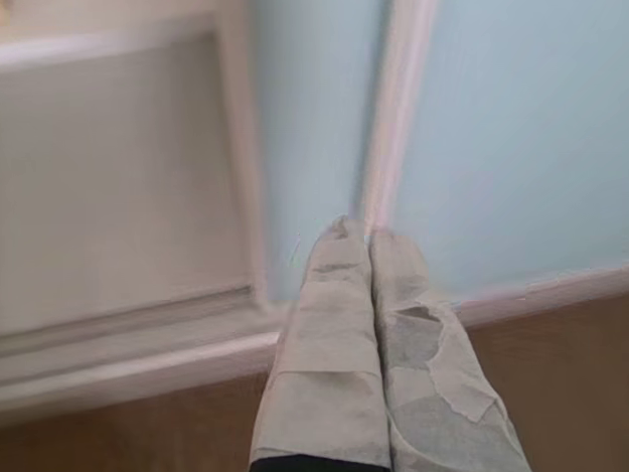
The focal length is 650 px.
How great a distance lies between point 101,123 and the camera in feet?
3.413

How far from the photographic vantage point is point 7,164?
99.4 centimetres

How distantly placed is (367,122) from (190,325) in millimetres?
413

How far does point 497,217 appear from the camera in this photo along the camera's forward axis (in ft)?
2.386

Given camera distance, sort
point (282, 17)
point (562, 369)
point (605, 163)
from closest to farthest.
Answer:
1. point (282, 17)
2. point (605, 163)
3. point (562, 369)

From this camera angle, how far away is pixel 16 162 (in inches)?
39.24

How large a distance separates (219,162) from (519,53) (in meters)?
0.561

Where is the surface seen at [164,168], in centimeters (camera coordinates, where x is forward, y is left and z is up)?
(99.5, 22.8, 10.1)

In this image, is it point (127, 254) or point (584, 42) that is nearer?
point (584, 42)

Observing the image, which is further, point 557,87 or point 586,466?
point 586,466

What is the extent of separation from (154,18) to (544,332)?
0.728m

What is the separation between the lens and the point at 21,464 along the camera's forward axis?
82.5 centimetres

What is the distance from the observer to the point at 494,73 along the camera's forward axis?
1.723 feet

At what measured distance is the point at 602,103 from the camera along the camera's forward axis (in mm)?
597

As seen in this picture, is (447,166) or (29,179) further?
(29,179)

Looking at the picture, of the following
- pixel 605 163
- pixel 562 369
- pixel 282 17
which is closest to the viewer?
pixel 282 17

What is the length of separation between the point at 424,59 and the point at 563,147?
0.742 ft

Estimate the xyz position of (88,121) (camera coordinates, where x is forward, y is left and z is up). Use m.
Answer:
(1.042, 0.360, 0.181)

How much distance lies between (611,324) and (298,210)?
0.583 m

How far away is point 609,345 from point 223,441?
1.922 ft

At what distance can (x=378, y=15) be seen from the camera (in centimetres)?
48.8

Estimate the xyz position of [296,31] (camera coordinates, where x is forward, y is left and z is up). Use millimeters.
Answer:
(486, 13, 148)

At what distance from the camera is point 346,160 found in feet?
2.058
